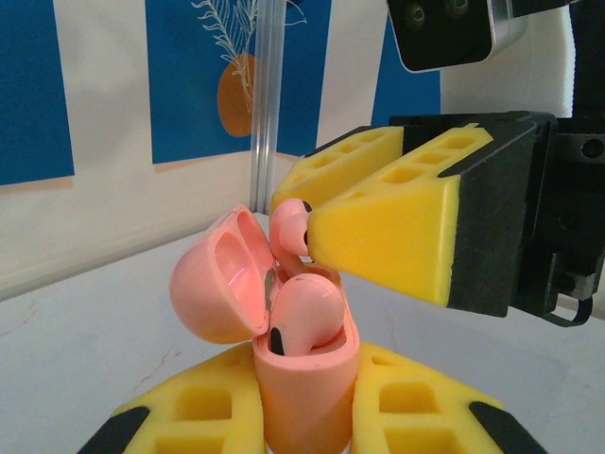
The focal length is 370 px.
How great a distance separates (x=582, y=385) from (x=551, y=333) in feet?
0.310

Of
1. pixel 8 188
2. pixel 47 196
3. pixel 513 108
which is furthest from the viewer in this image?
pixel 47 196

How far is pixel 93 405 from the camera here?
311 mm

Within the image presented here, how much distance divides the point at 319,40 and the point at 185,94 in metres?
0.278

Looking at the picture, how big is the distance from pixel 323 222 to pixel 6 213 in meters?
0.500

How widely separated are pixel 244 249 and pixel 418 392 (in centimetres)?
4.6

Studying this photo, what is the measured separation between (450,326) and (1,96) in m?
0.593

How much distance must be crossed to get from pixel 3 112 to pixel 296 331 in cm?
50.4

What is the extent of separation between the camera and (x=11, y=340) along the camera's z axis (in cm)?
37.2

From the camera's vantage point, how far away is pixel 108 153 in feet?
1.748

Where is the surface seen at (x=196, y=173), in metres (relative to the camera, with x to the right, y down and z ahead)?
(-0.198, -0.095, 0.685)

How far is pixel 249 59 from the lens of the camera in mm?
728

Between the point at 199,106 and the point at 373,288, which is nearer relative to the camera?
the point at 373,288

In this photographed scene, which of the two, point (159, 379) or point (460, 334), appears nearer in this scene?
point (159, 379)

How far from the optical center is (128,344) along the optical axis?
38.3cm

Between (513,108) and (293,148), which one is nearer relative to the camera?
(513,108)

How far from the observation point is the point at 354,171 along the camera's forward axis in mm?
129

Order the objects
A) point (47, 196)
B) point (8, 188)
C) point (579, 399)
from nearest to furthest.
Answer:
point (579, 399) → point (8, 188) → point (47, 196)

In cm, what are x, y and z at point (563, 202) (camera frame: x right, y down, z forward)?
(8.4, -0.7, 11.8)

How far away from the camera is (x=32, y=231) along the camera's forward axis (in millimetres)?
470

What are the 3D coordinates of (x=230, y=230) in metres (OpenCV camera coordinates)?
(-0.016, 0.001, 0.082)

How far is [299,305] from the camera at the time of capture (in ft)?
0.236

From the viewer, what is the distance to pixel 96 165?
522 mm
